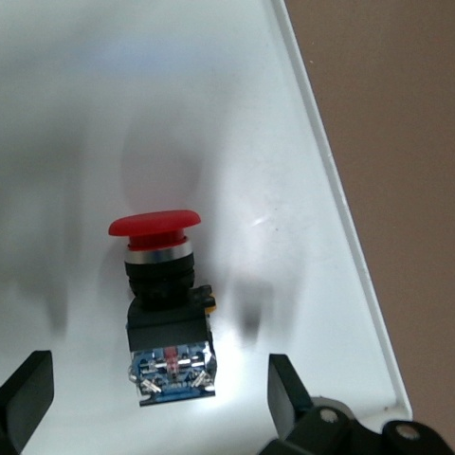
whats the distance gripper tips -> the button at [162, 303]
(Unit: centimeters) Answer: Approximately 3.2cm.
